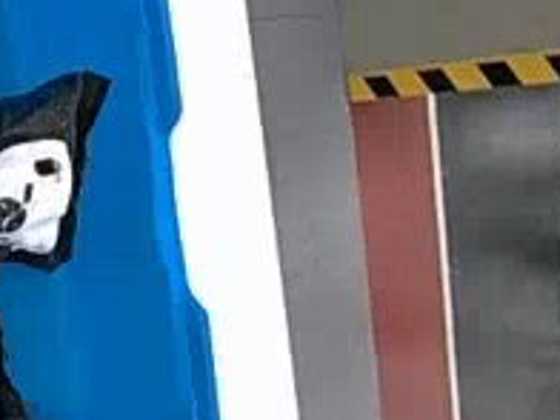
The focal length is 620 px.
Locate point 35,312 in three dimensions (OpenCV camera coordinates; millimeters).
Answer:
(-118, 51, 285)

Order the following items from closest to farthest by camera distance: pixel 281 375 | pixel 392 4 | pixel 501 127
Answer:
pixel 281 375
pixel 392 4
pixel 501 127

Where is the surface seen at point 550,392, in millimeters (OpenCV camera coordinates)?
(2120, 1478, 5570)

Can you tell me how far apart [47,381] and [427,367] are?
307.2 centimetres

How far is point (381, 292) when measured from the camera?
8.999ft

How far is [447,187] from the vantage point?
3392mm

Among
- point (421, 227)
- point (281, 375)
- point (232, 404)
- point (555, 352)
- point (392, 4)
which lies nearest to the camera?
point (232, 404)

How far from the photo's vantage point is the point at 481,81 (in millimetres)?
2149

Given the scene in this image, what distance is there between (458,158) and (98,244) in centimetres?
345.9

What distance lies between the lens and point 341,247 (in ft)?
7.60

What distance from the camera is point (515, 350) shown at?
15.220 feet

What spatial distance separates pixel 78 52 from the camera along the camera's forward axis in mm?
266

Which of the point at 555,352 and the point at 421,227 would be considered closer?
the point at 421,227

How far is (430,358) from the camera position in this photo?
3.24 meters

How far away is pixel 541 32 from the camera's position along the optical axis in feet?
6.61

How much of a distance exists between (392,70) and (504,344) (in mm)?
2696

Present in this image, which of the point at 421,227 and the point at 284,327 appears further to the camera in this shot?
the point at 421,227

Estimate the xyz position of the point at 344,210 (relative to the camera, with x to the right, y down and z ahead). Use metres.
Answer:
(0.218, -0.001, 2.346)

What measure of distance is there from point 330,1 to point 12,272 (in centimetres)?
213.7

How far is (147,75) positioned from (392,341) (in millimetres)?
2697

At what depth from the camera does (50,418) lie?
298 millimetres

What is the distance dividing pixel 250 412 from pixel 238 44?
26.1 centimetres

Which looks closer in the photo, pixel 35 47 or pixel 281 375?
pixel 35 47
